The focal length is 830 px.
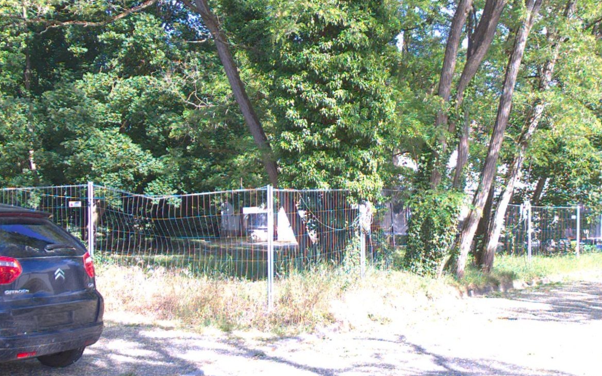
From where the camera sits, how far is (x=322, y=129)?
49.4ft

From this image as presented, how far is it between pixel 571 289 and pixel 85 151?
18.0 meters

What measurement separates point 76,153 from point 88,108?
231cm

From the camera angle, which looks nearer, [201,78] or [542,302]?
[542,302]

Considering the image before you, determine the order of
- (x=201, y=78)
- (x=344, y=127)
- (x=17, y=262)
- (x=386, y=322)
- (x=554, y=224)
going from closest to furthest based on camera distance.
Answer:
(x=17, y=262)
(x=386, y=322)
(x=344, y=127)
(x=554, y=224)
(x=201, y=78)

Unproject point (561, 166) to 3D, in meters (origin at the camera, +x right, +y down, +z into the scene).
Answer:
(8.92, -0.70, 28.40)

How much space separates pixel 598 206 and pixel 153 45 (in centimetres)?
1732

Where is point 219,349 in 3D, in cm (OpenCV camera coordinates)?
(-102, 193, 1038)

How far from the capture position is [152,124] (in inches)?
1246

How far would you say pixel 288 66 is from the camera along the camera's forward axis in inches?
585

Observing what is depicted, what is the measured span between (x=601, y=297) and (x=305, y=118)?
25.5 feet

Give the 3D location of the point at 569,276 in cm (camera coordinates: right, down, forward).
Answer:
(816, 256, 2511)

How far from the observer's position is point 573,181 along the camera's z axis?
28143mm

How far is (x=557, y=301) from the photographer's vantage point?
16.8 metres

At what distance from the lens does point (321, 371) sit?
8619 millimetres

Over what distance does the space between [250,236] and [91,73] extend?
3303cm

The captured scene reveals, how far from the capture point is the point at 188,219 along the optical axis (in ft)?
136

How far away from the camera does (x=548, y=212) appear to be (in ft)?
99.3

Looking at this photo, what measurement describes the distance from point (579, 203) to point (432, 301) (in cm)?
1387

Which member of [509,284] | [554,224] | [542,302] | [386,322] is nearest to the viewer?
[386,322]

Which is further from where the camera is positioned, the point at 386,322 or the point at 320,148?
the point at 320,148

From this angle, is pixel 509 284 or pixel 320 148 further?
pixel 509 284

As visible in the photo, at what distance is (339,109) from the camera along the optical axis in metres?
14.8
